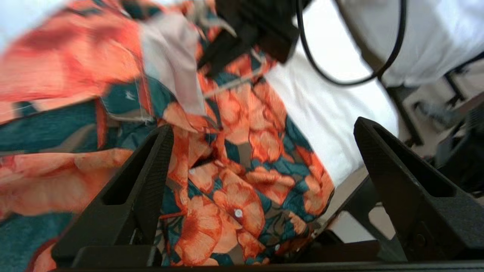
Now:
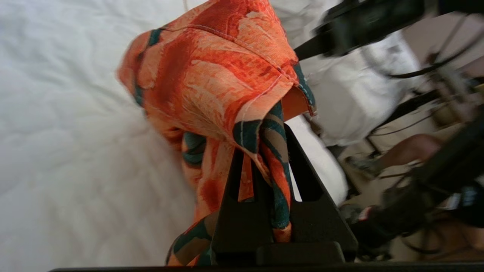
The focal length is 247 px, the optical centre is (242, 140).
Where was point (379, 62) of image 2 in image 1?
out of view
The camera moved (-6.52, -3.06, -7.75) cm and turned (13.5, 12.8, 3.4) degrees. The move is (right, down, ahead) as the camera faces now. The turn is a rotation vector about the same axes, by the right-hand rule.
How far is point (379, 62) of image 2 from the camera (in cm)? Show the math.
Match in image 1: out of view, so can't triangulate
Estimated depth ≈ 119.5 cm
